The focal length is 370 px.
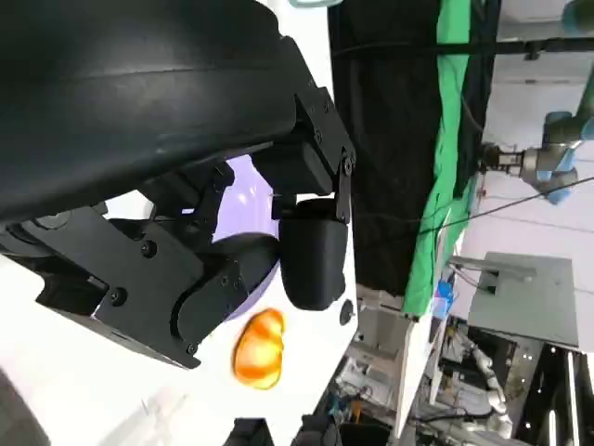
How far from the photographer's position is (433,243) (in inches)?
40.16

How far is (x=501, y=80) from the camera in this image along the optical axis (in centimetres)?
164.8

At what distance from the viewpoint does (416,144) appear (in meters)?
0.913

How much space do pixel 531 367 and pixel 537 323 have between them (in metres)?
1.823

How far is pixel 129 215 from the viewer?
0.294 metres

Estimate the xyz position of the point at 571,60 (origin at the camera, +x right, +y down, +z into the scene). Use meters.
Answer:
(1.119, -0.682, 1.500)

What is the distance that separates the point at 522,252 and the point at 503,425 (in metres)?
0.930

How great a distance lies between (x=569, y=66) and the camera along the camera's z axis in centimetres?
151.0

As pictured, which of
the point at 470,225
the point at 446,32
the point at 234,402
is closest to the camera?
the point at 234,402

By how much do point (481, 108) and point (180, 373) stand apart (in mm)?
1219

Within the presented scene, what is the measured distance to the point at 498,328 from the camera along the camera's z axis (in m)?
1.256

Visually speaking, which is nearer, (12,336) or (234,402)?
(12,336)

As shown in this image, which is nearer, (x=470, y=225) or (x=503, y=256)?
(x=503, y=256)

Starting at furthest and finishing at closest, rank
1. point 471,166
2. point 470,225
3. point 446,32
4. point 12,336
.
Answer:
1. point 470,225
2. point 471,166
3. point 446,32
4. point 12,336

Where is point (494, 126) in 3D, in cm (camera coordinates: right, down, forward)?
(91.9, -46.8, 173.4)

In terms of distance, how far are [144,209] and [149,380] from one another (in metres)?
0.161

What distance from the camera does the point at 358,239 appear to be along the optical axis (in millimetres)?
1101

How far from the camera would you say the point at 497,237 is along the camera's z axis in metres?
1.885

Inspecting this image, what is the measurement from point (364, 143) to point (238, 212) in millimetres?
633

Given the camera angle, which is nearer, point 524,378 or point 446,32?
point 446,32

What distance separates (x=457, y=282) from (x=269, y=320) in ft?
6.260

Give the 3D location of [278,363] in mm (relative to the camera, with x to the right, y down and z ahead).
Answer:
(-29, 179, 468)

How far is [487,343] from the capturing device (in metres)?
2.420
